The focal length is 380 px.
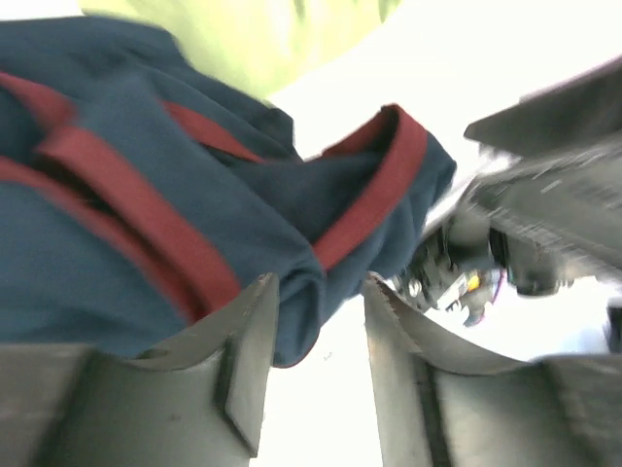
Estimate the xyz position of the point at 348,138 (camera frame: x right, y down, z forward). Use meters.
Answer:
(0.020, -0.060, 0.239)

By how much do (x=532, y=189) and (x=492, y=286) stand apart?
377 millimetres

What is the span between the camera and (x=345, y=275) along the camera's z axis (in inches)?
8.91

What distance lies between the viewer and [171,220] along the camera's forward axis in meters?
0.179

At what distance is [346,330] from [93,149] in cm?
25.5

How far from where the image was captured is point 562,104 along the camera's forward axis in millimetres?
179

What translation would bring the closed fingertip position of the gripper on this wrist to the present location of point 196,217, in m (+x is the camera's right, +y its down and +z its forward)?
(-0.062, -0.028, 0.045)

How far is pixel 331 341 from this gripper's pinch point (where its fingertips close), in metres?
0.208

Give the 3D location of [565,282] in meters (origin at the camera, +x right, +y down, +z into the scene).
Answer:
(0.210, 0.041, 0.317)

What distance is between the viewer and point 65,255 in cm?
16.8

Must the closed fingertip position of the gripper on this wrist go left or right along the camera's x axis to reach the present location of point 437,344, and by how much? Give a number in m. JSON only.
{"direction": "right", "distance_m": 0.025}

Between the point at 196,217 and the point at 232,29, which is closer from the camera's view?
the point at 196,217

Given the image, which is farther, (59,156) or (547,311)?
(547,311)

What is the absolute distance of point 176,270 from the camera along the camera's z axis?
0.592 ft

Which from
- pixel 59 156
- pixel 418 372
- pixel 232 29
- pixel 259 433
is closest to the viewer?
pixel 418 372

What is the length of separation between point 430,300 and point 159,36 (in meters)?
0.337

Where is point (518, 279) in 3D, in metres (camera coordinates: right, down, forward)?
(0.182, 0.041, 0.339)

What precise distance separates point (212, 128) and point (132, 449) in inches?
8.33

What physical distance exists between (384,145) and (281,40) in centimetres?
15.7

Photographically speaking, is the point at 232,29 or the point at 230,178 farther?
the point at 232,29

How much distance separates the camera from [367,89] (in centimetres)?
38.7

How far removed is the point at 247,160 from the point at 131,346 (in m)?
0.121

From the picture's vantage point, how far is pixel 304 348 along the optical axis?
0.676 feet

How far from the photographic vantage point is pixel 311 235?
22.4cm

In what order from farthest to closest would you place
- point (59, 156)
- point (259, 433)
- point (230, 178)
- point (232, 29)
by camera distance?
point (232, 29) > point (230, 178) > point (59, 156) > point (259, 433)

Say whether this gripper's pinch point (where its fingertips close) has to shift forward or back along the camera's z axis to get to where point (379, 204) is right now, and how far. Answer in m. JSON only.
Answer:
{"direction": "forward", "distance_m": 0.066}

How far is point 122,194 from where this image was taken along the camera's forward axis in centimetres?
17.5
